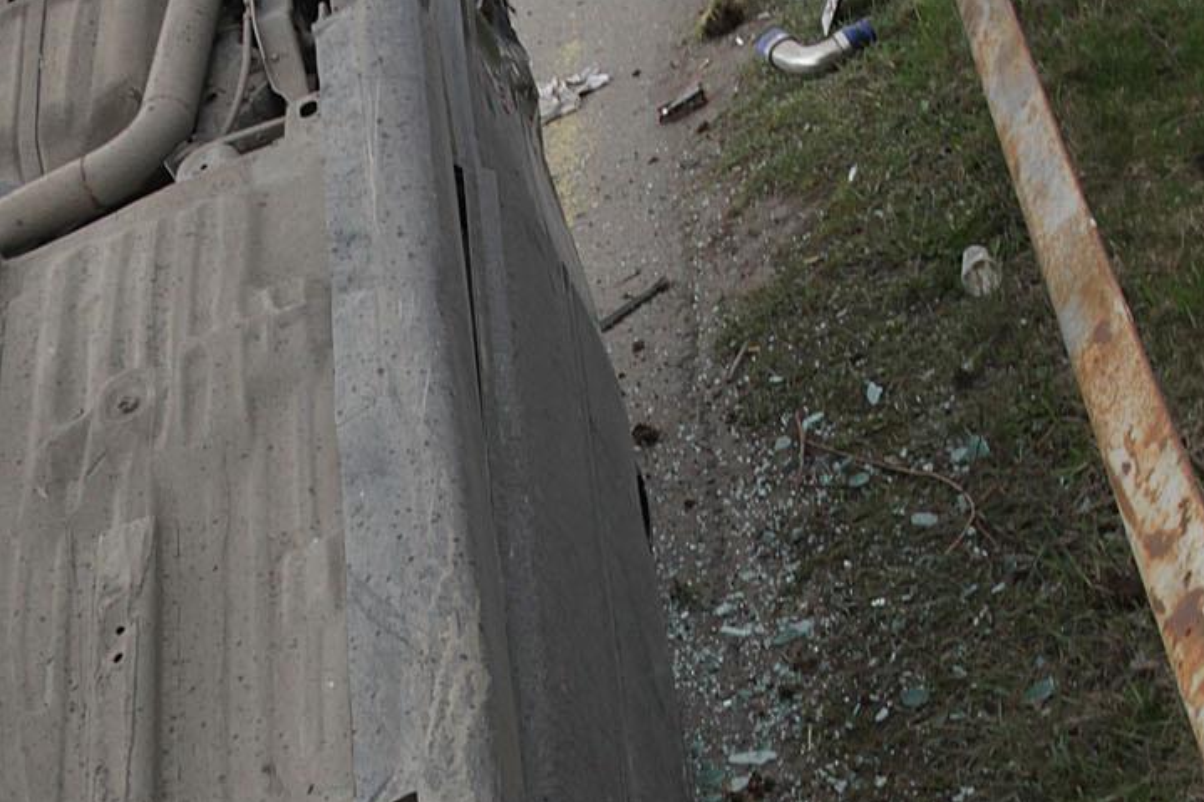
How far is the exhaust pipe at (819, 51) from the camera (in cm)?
668.8
